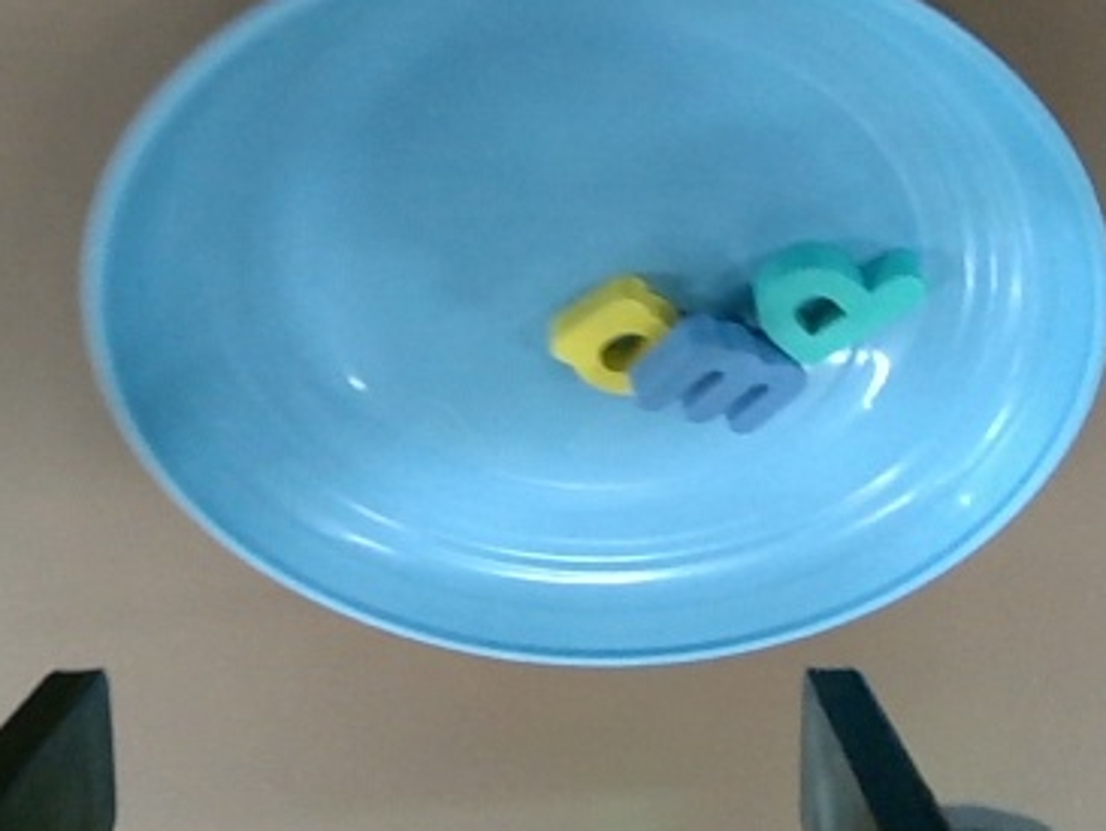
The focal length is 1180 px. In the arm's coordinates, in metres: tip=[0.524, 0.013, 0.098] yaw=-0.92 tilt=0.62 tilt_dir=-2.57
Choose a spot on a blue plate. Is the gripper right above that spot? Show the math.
Blue plate: pixel (318, 182)
Going straight down, the gripper lands at: (505, 253)
Gap right in the picture ~ -0.034 m
Gap up in the picture ~ 0.020 m
Picture right, in the arm's axes = (cos(yaw), sin(yaw)) = (cos(-0.92), sin(-0.92)) = (0.606, -0.796)
Picture up, in the arm's axes = (-sin(yaw), cos(yaw)) = (0.796, 0.606)
Move = gap right * picture right + gap up * picture up = -0.034 * (0.606, -0.796) + 0.020 * (0.796, 0.606) = (-0.005, 0.039) m
Goal = tip + move = (0.524, 0.013) + (-0.005, 0.039) = (0.519, 0.052) m
Distance to move = sqrt((-0.005)**2 + 0.039**2) = 0.039 m
Lined up (within 0.02 m)? 0.039 >= 0.02, so no
